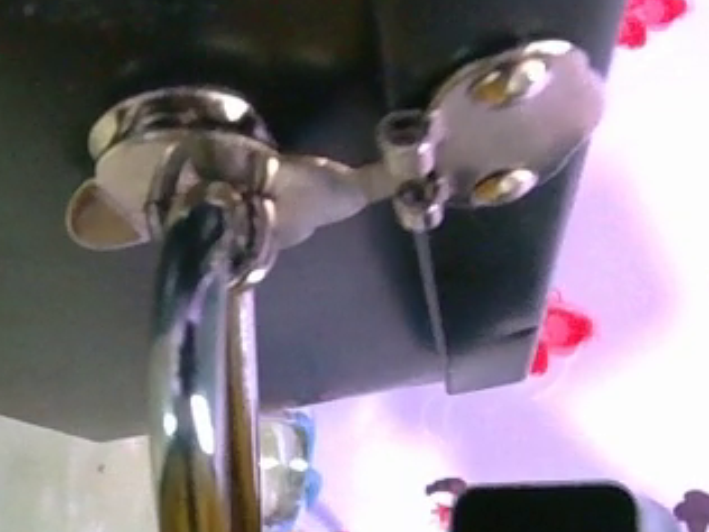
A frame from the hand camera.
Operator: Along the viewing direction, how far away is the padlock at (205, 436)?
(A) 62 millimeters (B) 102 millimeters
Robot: A
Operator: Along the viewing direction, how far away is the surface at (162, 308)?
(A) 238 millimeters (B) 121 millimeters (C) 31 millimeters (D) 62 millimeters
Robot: D
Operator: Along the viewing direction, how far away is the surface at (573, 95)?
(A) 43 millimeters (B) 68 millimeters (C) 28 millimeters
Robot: B
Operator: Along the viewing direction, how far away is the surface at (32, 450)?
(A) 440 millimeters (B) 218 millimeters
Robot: B
